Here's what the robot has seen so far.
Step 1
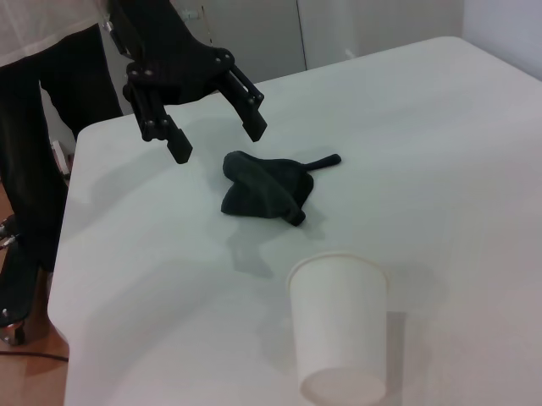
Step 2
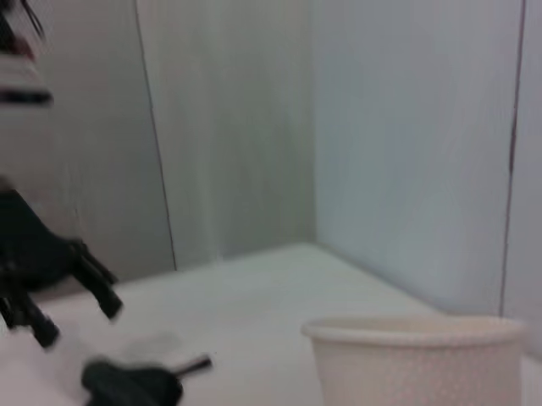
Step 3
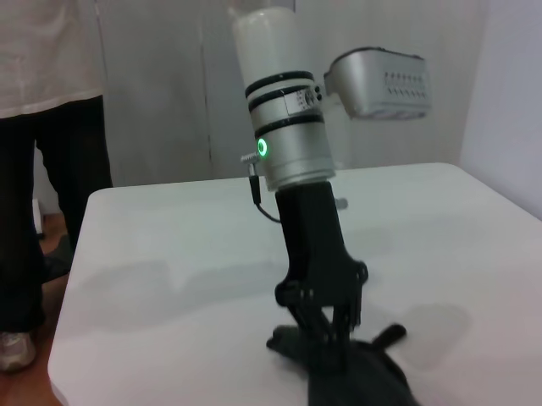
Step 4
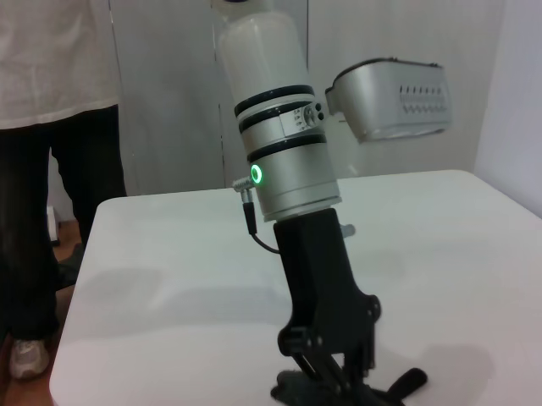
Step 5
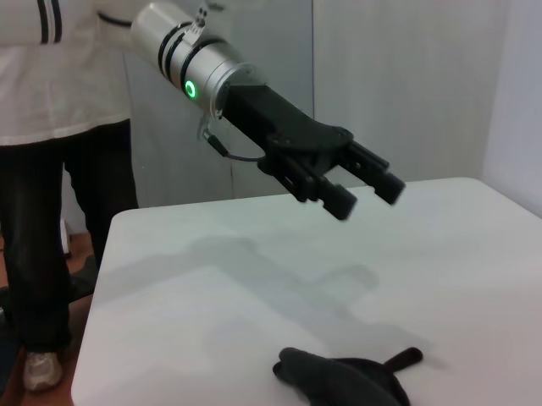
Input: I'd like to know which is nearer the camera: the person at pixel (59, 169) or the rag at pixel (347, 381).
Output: rag
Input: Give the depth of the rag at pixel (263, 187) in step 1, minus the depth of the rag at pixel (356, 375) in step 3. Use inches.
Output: 5.3
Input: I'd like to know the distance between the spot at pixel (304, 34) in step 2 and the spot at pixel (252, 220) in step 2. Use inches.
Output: 19.9
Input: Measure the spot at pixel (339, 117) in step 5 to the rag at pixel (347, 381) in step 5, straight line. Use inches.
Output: 53.4
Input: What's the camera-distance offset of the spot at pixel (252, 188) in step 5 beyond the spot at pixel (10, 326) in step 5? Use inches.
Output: 24.3
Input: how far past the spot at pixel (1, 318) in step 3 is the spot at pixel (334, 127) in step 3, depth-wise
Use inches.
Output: 11.3
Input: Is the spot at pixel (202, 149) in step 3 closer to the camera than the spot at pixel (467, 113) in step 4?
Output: No.
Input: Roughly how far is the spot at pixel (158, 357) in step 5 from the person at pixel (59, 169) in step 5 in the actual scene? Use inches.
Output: 37.4
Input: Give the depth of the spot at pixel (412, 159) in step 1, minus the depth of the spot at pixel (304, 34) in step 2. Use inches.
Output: -18.1
